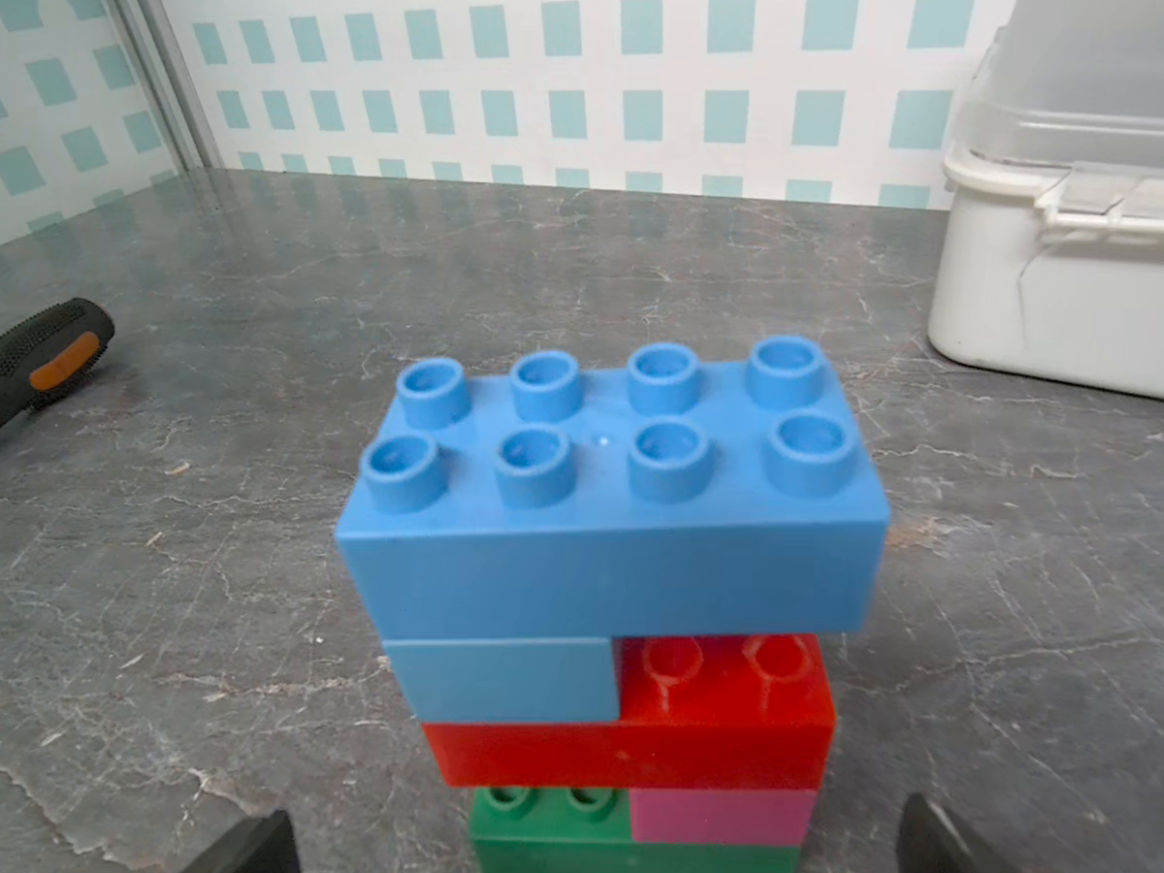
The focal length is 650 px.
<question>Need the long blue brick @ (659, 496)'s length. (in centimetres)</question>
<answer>6.3</answer>
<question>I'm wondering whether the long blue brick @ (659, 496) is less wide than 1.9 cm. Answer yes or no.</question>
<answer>No</answer>
